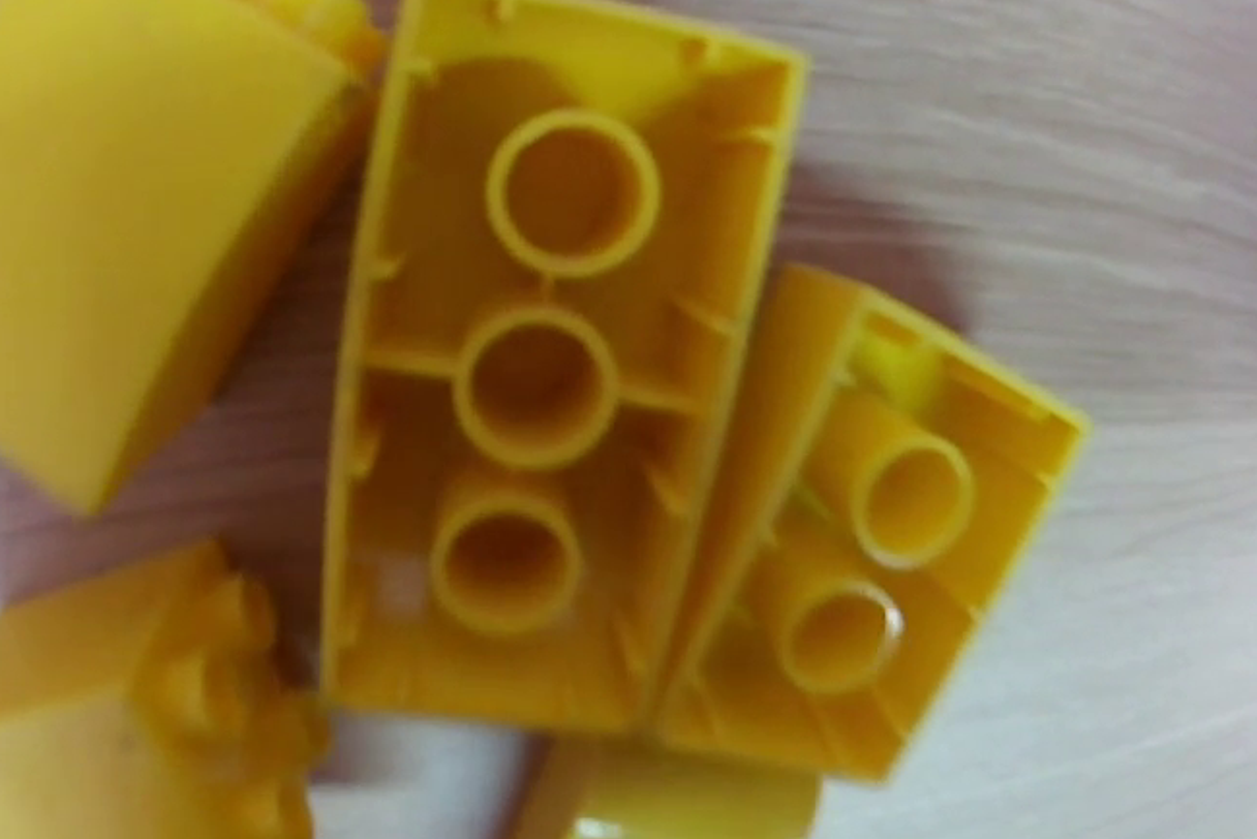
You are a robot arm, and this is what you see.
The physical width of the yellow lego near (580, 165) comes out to 1.2 in.
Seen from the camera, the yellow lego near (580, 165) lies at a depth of 2.4 in.
